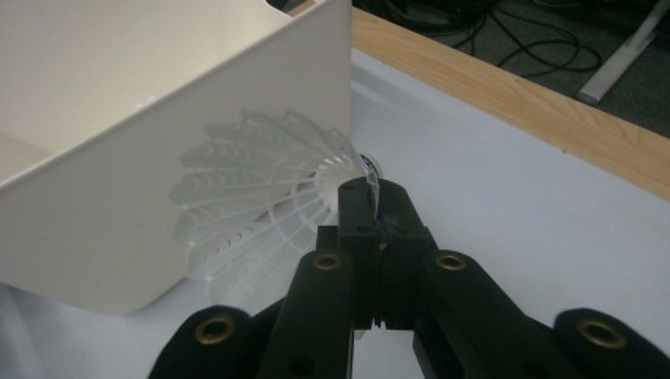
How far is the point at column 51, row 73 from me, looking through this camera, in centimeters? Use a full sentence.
The point at column 51, row 73 sits 26.4 cm from the camera.
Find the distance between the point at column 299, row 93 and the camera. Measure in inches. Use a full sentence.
The point at column 299, row 93 is at a depth of 8.3 in.
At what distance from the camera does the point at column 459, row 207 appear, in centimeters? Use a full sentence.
From where the picture was taken, the point at column 459, row 207 is about 27.6 cm away.
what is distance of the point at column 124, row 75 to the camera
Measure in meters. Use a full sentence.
From where the picture was taken, the point at column 124, row 75 is about 0.302 m away.
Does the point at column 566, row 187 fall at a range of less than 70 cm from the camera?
Yes.
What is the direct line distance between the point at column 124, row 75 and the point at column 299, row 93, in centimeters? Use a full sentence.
The distance of the point at column 124, row 75 from the point at column 299, row 93 is about 19.3 cm.
